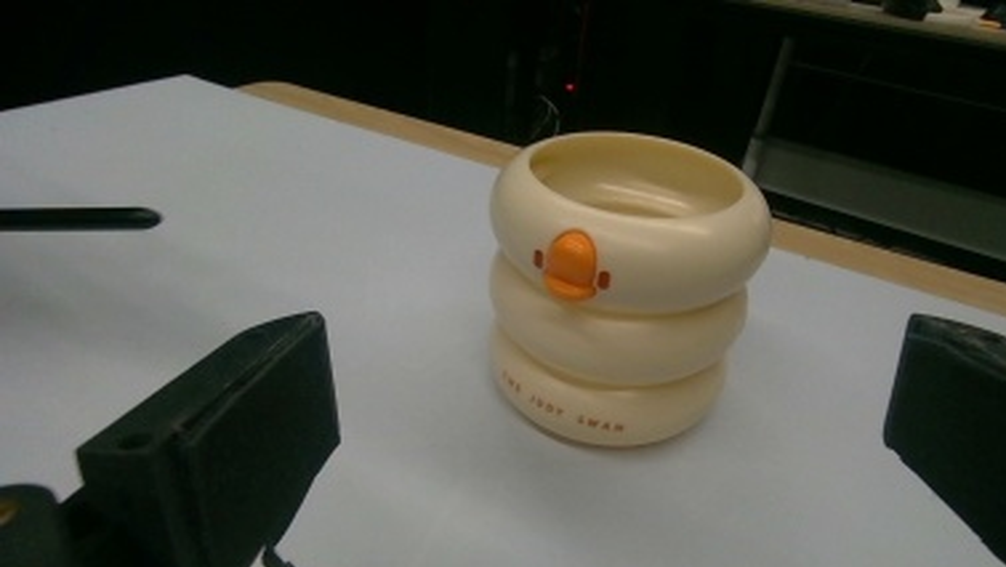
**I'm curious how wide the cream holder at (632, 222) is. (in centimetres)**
9.2 centimetres

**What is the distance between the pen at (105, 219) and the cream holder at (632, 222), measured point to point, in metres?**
0.171 metres

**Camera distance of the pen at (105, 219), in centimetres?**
18.8 centimetres

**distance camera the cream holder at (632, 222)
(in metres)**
0.176 metres

